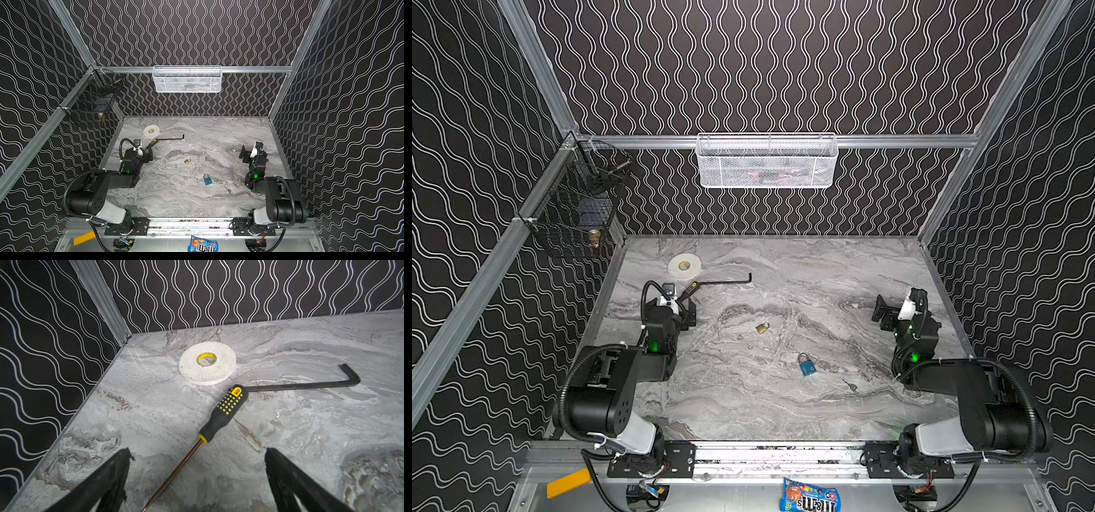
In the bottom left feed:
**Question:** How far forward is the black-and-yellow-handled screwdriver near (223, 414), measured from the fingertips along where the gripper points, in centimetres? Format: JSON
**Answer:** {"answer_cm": 9}

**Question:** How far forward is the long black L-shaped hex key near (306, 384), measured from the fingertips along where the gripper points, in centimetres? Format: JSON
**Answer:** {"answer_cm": 13}

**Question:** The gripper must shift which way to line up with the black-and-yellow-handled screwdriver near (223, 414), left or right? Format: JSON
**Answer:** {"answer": "right"}

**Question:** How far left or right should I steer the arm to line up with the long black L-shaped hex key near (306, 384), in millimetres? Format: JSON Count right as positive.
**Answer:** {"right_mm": 174}

